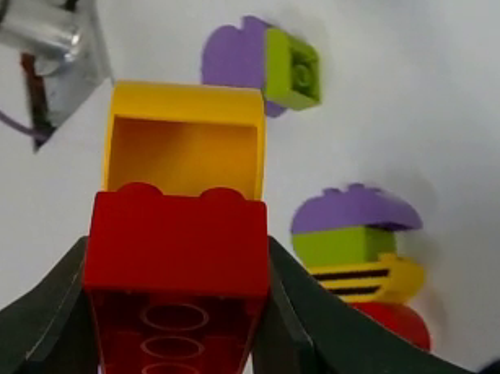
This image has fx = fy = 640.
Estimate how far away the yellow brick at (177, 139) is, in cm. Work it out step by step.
Physical size ≈ 3.2 cm
Opposite edges: (106, 135), (264, 145)
Apparent size = √((264 - 106)² + (145 - 135)²) = 158 px
Depth = focal length · physical size / apparent size = 640 · 3.2 / 158 = 13.0 cm
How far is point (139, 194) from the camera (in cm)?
11.7
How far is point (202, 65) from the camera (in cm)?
44.4
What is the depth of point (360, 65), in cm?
38.4
